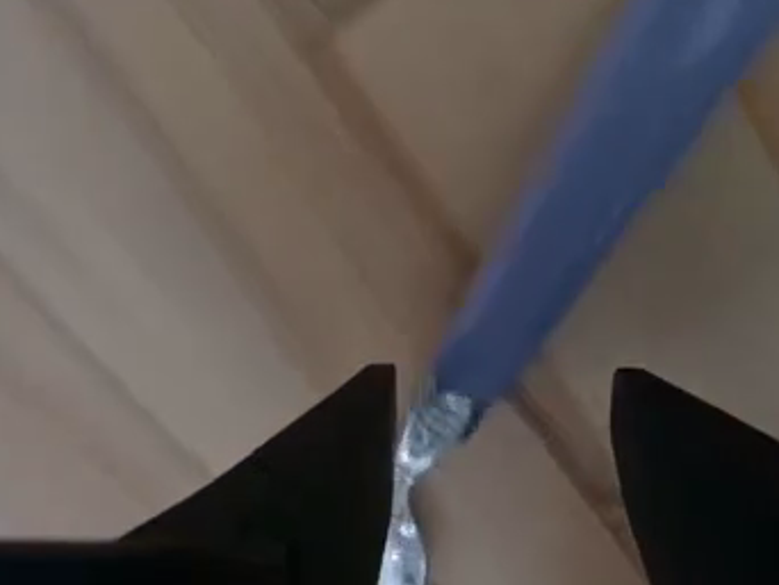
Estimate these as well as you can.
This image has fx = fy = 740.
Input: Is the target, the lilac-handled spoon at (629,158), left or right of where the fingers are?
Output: Right!
